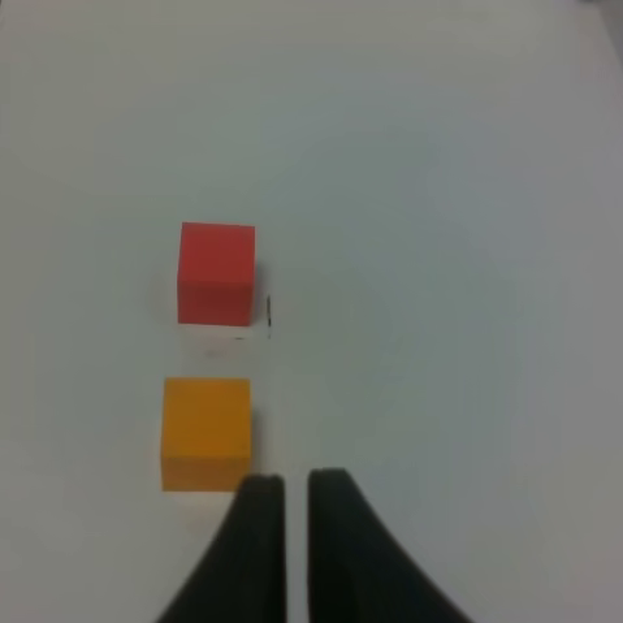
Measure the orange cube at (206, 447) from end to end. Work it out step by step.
Physical span ≈ 5.2 cm
Edges: (206, 379), (206, 490)
Span in pixels = 490 - 379 = 111 px
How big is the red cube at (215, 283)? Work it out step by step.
Physical span ≈ 5.5 cm
Edges: (213, 325), (219, 225)
Span in pixels = sqrt((219 - 213)^2 + (325 - 225)^2) = 100 px
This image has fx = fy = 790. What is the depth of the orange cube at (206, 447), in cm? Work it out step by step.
Distance = focal length * physical span / span in pixels = 790 * 5.2 / 111 = 37.0 cm
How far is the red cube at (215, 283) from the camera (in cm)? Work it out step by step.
Distance = focal length * physical span / span in pixels = 790 * 5.5 / 100 = 43.5 cm
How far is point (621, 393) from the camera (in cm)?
42.9
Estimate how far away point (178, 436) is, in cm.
35.2
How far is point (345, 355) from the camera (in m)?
0.432
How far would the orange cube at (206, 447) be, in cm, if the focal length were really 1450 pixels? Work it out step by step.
Distance = focal length * physical span / span in pixels = 1450 * 5.2 / 111 = 67.9 cm
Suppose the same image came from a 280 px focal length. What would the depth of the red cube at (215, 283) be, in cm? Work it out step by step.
Distance = focal length * physical span / span in pixels = 280 * 5.5 / 100 = 15.4 cm
